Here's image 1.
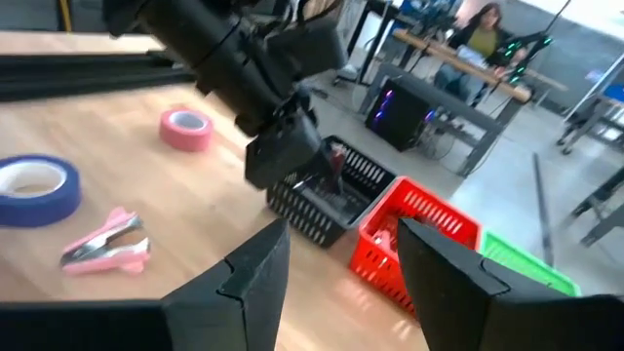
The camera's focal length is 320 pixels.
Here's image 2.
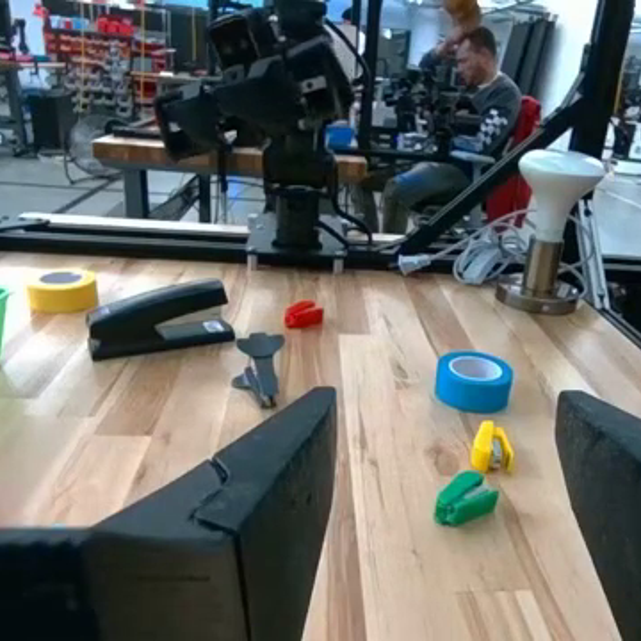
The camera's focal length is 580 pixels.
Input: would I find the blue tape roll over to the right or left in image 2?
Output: right
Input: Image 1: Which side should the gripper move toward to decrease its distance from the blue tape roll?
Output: left
